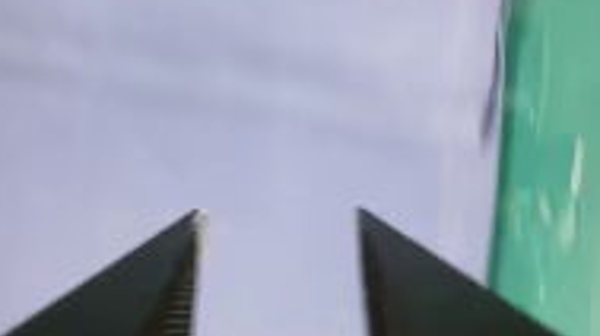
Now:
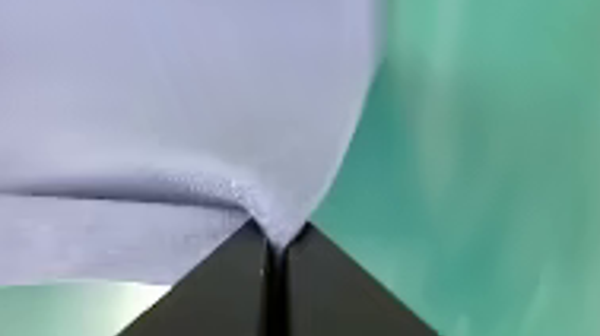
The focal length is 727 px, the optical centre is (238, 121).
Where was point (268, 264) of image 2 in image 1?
on the gripper
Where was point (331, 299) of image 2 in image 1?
on the gripper
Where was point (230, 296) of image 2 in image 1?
on the gripper
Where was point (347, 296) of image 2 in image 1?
on the gripper
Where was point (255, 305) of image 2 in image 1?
on the gripper
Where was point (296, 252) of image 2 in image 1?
on the gripper
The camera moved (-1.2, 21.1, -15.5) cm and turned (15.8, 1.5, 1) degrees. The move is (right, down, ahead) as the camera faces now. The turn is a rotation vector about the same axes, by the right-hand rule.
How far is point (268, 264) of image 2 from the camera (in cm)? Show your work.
Same point in image 1: it moves with the camera, so can't triangulate
Depth ≈ 13.6 cm
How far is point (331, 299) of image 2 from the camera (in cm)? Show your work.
Same point in image 1: it moves with the camera, so can't triangulate
Depth ≈ 12.0 cm
